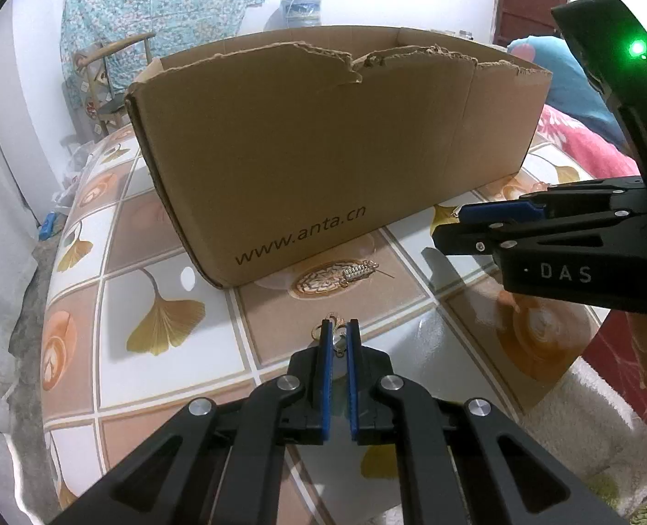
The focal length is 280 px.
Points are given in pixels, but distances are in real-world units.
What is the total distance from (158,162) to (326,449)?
5.17 inches

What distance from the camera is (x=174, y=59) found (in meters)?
0.206

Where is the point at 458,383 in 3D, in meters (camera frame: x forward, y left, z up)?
(0.116, -0.064, -0.058)

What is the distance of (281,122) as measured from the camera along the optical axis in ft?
0.321

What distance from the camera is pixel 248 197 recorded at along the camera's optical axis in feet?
0.385

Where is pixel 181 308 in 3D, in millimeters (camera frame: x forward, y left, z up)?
(149, 83, -27)

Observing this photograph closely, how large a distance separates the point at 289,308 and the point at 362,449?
0.081 meters

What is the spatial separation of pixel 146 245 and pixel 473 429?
0.223 meters

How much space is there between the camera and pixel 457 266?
0.161 meters

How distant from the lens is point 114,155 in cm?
30.6

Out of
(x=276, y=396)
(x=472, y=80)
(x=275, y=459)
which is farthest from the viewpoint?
(x=472, y=80)

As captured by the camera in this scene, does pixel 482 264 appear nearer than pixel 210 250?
No

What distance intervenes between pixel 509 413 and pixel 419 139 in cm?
15.1

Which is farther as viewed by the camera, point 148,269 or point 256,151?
point 148,269

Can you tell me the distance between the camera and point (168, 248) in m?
0.181

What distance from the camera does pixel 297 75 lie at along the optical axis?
8.5cm

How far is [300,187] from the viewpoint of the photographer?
0.127 m

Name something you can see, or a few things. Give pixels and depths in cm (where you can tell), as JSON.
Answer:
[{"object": "small gold earring", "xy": [336, 340]}, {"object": "counter", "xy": [122, 288], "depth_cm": 15.9}]
